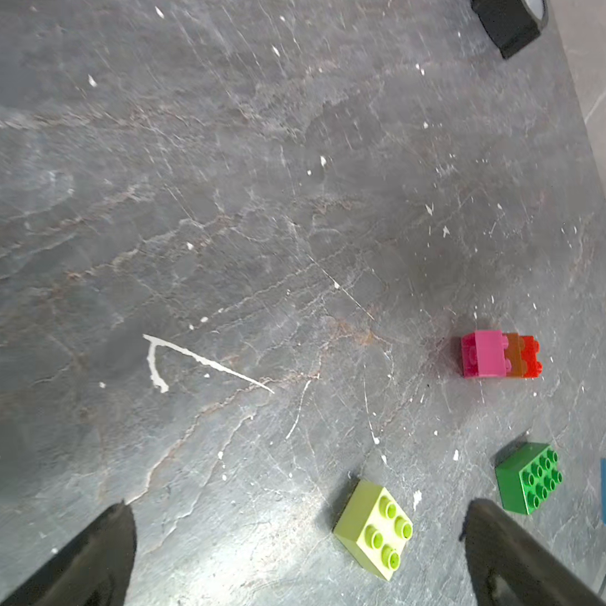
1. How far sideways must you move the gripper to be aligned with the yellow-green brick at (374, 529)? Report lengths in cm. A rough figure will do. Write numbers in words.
Four centimetres right
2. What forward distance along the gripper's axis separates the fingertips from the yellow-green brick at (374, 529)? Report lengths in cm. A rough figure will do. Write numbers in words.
Six centimetres
